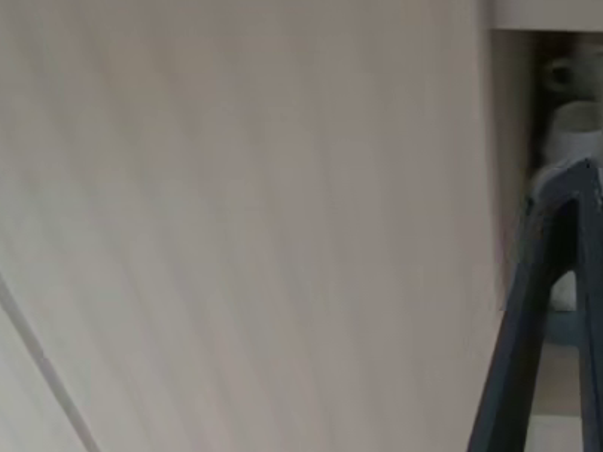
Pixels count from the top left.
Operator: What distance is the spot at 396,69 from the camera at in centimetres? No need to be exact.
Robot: About 60 cm
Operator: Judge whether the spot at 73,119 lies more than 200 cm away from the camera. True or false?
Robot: False
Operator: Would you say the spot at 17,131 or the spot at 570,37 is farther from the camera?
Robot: The spot at 570,37
